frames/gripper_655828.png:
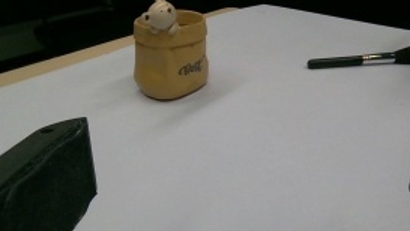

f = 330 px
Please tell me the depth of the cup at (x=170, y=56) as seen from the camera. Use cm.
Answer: Its depth is about 33.3 cm.
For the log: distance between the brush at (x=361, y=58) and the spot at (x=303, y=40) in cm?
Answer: About 12.7 cm.
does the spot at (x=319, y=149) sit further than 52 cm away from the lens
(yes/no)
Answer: no
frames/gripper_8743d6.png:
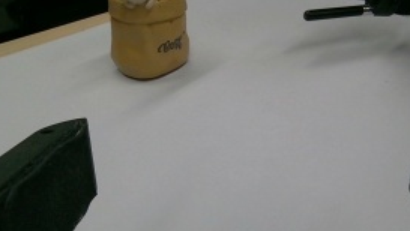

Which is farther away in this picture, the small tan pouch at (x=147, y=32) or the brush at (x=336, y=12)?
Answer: It's the brush.
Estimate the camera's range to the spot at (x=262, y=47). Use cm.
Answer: Roughly 40.9 cm.
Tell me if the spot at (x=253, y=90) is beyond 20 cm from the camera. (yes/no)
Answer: yes
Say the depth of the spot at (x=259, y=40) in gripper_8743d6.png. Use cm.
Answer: I'd say 43.1 cm.
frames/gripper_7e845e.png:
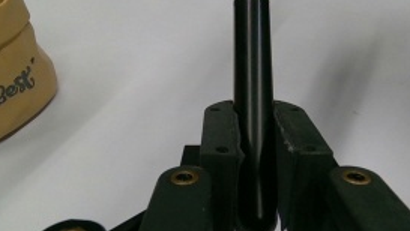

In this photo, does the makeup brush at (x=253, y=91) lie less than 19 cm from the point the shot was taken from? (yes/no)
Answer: yes
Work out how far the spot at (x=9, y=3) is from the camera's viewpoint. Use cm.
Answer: Roughly 18.1 cm.
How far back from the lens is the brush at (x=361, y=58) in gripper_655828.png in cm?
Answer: The camera is 41.5 cm from the brush at (x=361, y=58) in gripper_655828.png.
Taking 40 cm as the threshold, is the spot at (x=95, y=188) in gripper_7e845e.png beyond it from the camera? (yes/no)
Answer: no
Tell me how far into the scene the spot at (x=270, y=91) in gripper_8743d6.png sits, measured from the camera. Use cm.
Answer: The depth is 31.9 cm.
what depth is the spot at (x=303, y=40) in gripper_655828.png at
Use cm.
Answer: The camera is 52.4 cm from the spot at (x=303, y=40) in gripper_655828.png.
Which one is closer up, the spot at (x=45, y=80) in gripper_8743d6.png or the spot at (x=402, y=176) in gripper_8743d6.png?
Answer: The nearer one is the spot at (x=402, y=176) in gripper_8743d6.png.
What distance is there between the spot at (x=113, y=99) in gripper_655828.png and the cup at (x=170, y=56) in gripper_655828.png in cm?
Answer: I get 8.6 cm.
